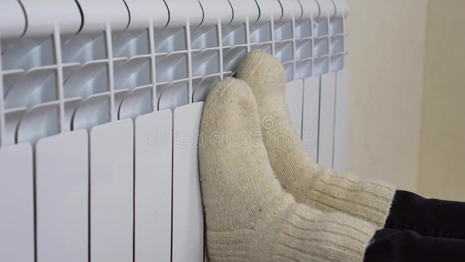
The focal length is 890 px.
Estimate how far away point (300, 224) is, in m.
1.159
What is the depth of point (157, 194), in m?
1.114
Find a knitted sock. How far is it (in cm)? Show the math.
Location: (298, 158)
Edge pixels: (239, 67), (378, 226)
Apparent size = sqrt((378 - 239)^2 + (226 - 67)^2) = 211 px
Physical size ≈ 31.0 cm
Distance = focal length * physical size / apparent size = 890 * 31.0 / 211 = 130.8 cm
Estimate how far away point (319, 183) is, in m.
1.300
